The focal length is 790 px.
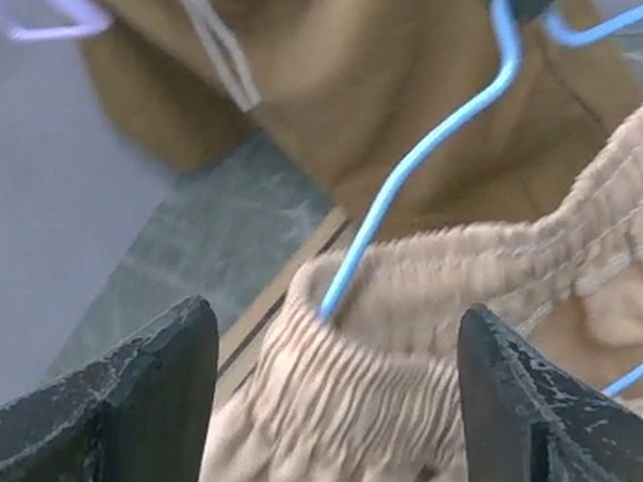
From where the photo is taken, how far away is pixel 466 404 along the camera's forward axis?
13.7 cm

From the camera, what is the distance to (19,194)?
2.510 feet

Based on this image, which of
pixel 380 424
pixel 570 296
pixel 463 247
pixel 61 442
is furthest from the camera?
pixel 570 296

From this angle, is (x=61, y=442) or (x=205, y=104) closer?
(x=61, y=442)

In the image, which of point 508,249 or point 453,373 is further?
point 508,249

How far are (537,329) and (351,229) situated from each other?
1.498 feet

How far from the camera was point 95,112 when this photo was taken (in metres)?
0.835

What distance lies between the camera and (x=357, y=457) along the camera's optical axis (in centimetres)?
20.9

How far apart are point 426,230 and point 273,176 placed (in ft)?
0.777

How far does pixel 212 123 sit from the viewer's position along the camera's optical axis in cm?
83.4

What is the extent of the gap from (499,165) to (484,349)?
53.7cm

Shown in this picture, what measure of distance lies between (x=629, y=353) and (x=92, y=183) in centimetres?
67.2

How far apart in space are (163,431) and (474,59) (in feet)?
1.580

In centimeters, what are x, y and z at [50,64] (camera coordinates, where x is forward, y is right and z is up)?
(78.7, -26.5, 17.4)

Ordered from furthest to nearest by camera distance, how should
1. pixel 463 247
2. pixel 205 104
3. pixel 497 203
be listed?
1. pixel 205 104
2. pixel 497 203
3. pixel 463 247

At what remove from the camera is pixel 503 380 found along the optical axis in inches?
4.02

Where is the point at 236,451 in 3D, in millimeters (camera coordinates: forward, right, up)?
(212, -22, -56)

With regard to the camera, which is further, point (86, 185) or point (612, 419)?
point (86, 185)

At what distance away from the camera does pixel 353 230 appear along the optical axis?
713 mm

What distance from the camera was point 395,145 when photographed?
2.131 ft

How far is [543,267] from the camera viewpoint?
249 mm

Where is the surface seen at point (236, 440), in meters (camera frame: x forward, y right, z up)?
(0.212, -0.022, -0.053)

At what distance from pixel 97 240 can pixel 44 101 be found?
0.500 ft
